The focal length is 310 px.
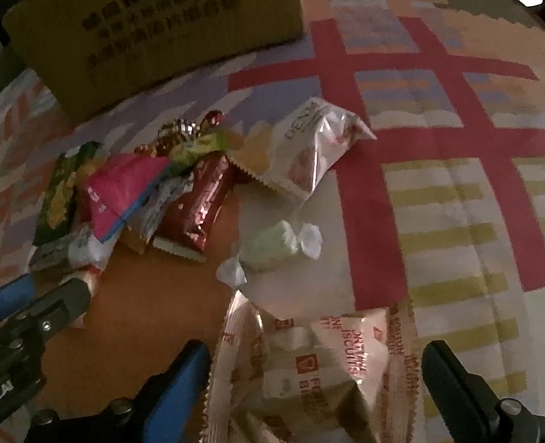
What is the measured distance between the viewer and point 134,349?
0.465ft

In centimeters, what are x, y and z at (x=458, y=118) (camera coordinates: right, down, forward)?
(11.6, -7.1, 16.3)

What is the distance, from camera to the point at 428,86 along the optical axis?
180mm

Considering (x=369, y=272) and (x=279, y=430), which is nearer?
(x=279, y=430)

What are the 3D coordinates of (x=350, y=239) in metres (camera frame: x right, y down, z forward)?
(0.037, 0.008, 0.142)

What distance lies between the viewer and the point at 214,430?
0.088m

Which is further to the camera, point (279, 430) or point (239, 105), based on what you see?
point (239, 105)

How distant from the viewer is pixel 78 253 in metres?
0.153

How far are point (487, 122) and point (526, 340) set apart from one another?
13.9 cm

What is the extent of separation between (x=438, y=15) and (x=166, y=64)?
0.876ft

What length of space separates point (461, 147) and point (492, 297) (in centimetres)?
9.0

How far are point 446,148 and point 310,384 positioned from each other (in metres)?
0.148

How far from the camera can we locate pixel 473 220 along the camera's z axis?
5.18 inches

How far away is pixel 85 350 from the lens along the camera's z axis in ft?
0.485

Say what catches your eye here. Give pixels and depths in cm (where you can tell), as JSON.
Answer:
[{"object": "pale green wrapped candy", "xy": [275, 246], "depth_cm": 13.9}, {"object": "clear pouch", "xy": [317, 149]}, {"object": "crinkled gold biscuit bag", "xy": [312, 387], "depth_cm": 8.3}, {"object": "dark red packet", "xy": [196, 208], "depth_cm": 14.9}]

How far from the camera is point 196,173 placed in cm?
15.9

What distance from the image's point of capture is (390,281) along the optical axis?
12.9cm

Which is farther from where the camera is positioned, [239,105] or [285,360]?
[239,105]
